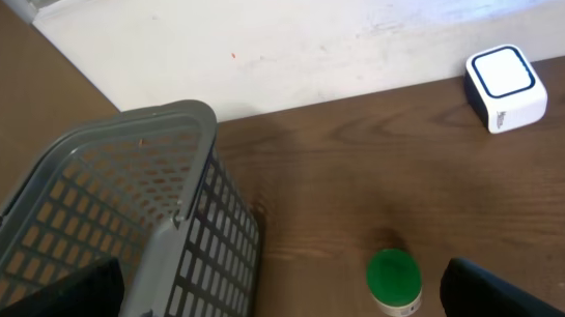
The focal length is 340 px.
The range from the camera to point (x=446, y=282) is 9 cm.
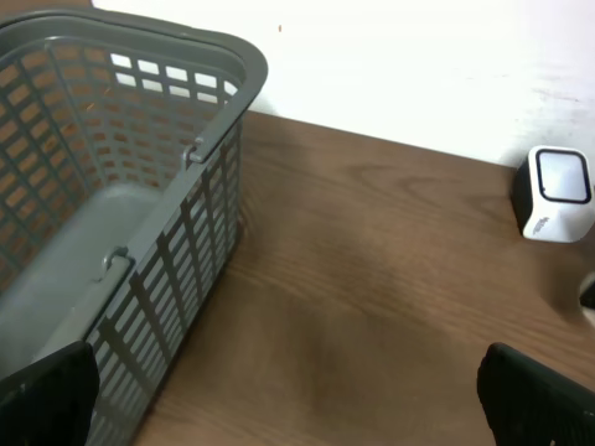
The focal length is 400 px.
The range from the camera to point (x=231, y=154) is 39 cm.
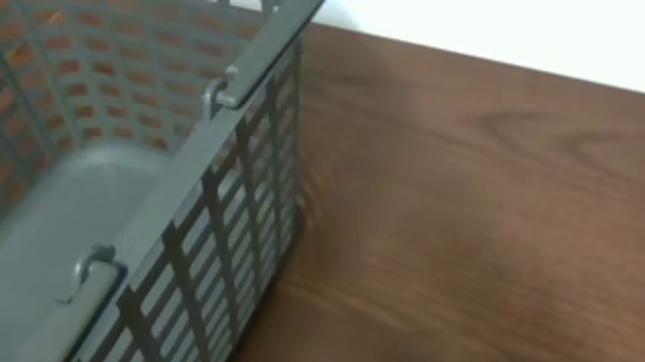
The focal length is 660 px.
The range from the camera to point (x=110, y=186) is 60 cm.
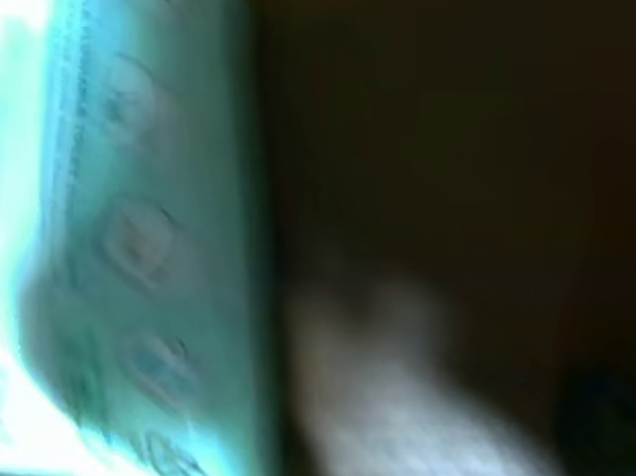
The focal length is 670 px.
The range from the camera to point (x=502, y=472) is 11 cm.
